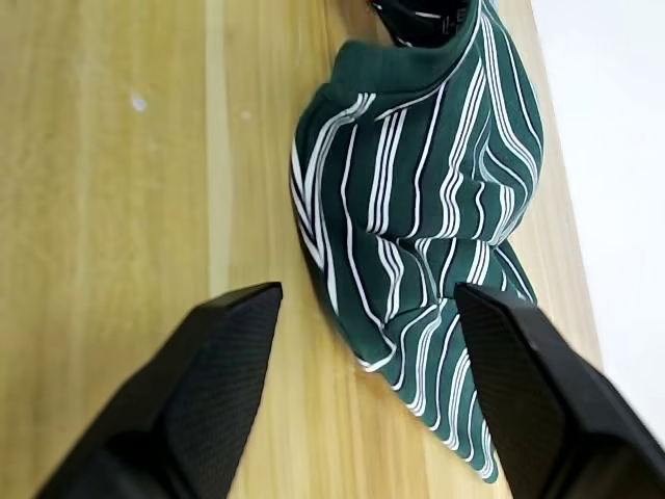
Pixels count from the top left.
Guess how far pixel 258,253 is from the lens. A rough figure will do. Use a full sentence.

Pixel 258,253 sits 15 cm from the camera.

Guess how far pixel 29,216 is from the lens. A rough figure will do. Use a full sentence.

Pixel 29,216 sits 10 cm from the camera.

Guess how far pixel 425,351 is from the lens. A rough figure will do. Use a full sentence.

Pixel 425,351 sits 21 cm from the camera.

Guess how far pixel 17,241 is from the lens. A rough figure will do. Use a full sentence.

Pixel 17,241 sits 10 cm from the camera.

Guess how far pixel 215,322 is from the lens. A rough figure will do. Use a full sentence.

Pixel 215,322 sits 7 cm from the camera.

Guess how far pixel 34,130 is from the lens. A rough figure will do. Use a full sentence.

Pixel 34,130 sits 10 cm from the camera.

